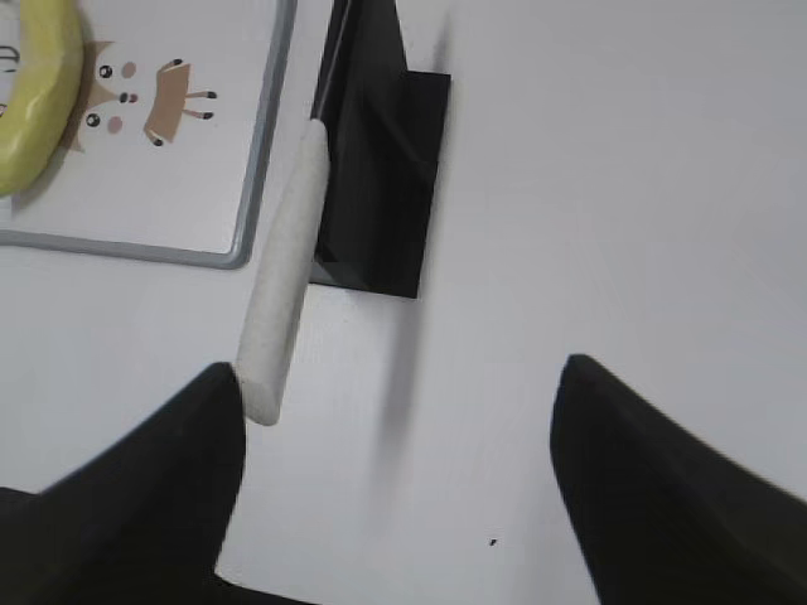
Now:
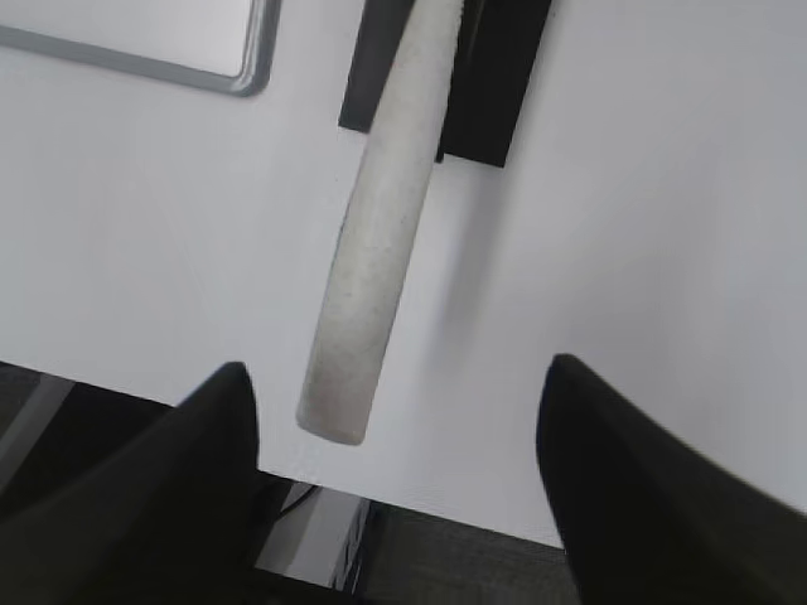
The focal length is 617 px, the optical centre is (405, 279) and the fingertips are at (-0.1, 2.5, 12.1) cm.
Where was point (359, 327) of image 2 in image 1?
[269, 304]
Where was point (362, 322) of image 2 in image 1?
[271, 300]
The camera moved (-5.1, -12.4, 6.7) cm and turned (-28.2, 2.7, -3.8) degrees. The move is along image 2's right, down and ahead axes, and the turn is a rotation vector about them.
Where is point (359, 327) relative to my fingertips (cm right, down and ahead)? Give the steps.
In image 1: (269, 304)
Lens distortion: small
Without the rotation = (269, 304) rotated by (28.2, -2.7, 3.8) degrees = (230, -34)
Parallax in y = -34 − 327 = -361 px
Pixels from centre = -34 − 279 = -313 px
Depth = (focal length × move down − pixels from centre × move ahead) / parallax = (617 × (-12.4) − (-313) × 6.7) / (-361) = (-7650.8 − (-2097.1)) / (-361) = -5553.7 / (-361) = 15.4 cm
Right of the camera = (x − centre x) × depth / focal length = (359 − 405) × 15.4 / 617 = -1.1 cm
Down from the camera = (y − centre y) × depth / focal length = (327 − 279) × 15.4 / 617 = 1.2 cm
From the fingertips = (right, down, depth) − fingertips = (-1.1, 1.2, 15.4) − (-0.1, 2.5, 12.1) = (-1.0, -1.3, 3.3) cm
Is that point where the fingertips would close? no
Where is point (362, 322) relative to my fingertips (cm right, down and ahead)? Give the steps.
In image 1: (271, 300)
Lens distortion: small
Without the rotation = (271, 300) rotated by (28.2, -2.7, 3.8) degrees = (232, -39)
Parallax in y = -39 − 322 = -361 px
Pixels from centre = -39 − 279 = -318 px
Depth = (focal length × move down − pixels from centre × move ahead) / parallax = (617 × (-12.4) − (-318) × 6.7) / (-361) = (-7650.8 − (-2130.6)) / (-361) = -5520.2 / (-361) = 15.3 cm
Right of the camera = (x − centre x) × depth / focal length = (362 − 405) × 15.3 / 617 = -1.1 cm
Down from the camera = (y − centre y) × depth / focal length = (322 − 279) × 15.3 / 617 = 1.1 cm
From the fingertips = (right, down, depth) − fingertips = (-1.1, 1.1, 15.3) − (-0.1, 2.5, 12.1) = (-1.0, -1.4, 3.2) cm
Is that point where the fingertips would close? no
